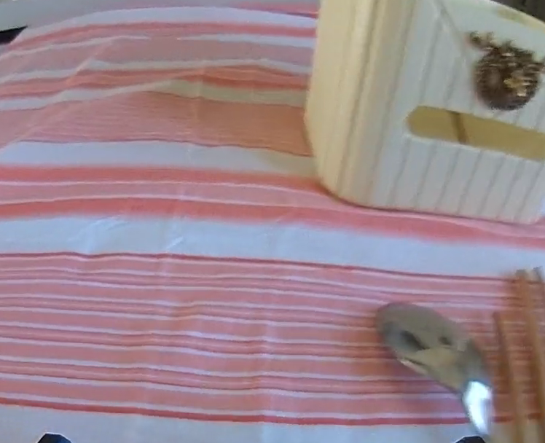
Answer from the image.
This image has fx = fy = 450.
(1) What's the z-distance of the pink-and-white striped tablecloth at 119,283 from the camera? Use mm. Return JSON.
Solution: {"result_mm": 187}
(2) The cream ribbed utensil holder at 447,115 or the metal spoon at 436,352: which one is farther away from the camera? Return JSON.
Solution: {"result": "cream ribbed utensil holder"}
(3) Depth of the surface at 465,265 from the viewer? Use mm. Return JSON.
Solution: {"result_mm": 221}
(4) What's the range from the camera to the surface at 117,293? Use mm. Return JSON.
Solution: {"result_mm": 183}
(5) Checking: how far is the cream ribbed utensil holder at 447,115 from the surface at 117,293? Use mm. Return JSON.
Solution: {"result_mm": 182}
